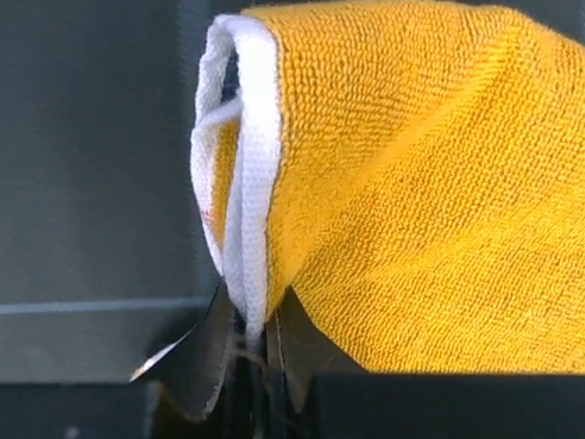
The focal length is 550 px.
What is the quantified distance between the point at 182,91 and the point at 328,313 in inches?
2.76

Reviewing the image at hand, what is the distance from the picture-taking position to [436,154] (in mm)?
137

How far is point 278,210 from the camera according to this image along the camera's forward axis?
11.6 cm

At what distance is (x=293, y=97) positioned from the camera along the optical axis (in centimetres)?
10.7

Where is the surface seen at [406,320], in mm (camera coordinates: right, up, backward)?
(31, -28, -152)

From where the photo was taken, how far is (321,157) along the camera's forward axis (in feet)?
0.381

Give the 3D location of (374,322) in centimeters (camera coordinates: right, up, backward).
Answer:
(2.2, -2.8, -15.0)

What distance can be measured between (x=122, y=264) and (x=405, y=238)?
79 millimetres

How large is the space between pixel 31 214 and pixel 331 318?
87 mm

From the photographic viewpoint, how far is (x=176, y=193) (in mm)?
149

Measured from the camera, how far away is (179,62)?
0.140m

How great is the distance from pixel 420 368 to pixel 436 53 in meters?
0.085

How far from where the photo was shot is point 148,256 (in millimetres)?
153

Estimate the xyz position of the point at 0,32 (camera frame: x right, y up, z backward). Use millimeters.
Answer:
(-74, 47, -135)

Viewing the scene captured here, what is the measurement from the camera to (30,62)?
137 mm

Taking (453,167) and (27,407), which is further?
(453,167)

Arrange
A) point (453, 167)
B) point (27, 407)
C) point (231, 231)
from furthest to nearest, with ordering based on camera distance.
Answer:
point (453, 167) → point (231, 231) → point (27, 407)

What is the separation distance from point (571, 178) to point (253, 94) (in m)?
0.088

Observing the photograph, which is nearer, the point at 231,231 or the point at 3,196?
the point at 231,231

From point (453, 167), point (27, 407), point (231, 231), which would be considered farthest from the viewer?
point (453, 167)

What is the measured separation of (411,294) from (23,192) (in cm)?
10.9

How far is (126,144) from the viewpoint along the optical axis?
0.144 meters
